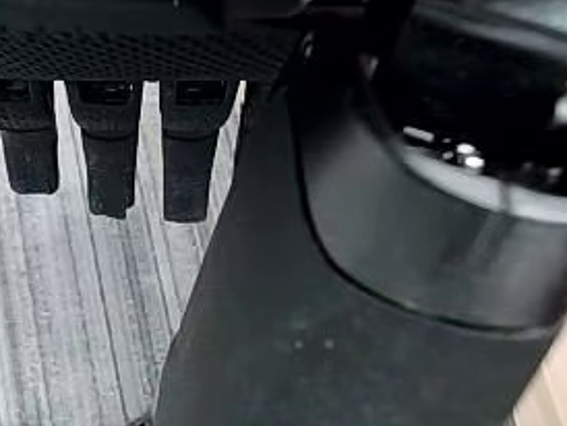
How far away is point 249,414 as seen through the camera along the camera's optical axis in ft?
0.22

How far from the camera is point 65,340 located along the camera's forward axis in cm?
58.4

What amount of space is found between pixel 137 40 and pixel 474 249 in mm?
44

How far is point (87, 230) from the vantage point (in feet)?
2.03

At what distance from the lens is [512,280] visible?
0.06m

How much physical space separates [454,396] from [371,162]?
0.02m

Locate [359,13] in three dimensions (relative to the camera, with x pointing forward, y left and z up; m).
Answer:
(0.058, -0.007, 0.018)

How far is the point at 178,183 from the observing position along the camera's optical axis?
15.9 centimetres

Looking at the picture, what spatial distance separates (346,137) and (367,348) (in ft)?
0.06

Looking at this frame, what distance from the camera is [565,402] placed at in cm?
63.8

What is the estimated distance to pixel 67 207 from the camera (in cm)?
62.0

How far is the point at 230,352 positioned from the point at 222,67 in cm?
3.6

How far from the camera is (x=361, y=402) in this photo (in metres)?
0.06

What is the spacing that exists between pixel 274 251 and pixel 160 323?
1.896 ft

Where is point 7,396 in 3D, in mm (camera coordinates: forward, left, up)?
(555, 254, -170)

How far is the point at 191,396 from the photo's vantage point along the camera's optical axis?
7.3 cm

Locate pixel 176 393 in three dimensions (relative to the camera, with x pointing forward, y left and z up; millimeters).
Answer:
(76, 13, -22)

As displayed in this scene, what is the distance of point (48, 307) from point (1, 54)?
555mm
